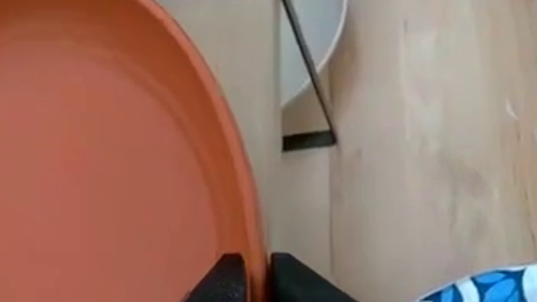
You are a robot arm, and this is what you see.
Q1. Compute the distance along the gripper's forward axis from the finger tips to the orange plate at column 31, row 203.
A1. 50mm

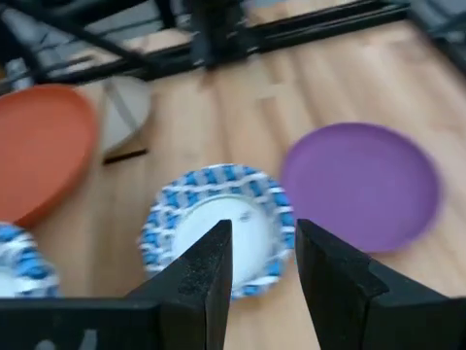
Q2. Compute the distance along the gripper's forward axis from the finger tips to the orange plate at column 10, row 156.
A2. 213mm

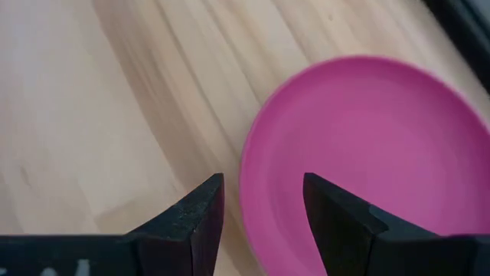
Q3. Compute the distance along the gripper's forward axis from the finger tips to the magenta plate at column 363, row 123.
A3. 104mm

